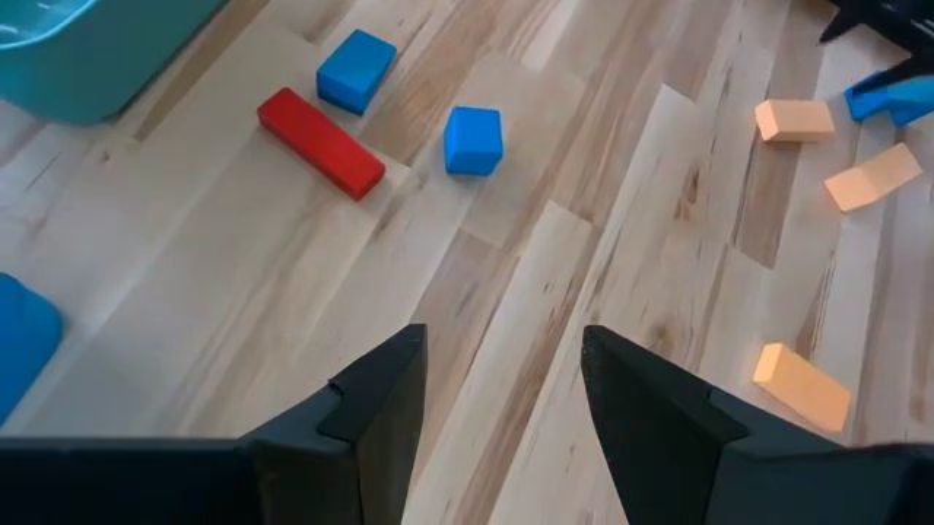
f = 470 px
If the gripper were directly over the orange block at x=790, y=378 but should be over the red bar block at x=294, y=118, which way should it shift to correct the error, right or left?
left

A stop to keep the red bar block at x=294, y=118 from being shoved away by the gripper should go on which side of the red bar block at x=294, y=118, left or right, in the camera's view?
left

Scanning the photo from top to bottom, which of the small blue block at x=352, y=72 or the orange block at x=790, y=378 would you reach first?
the small blue block

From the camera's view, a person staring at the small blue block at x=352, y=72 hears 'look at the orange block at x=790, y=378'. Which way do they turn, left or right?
right

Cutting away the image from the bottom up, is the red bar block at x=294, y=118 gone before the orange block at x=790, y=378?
no

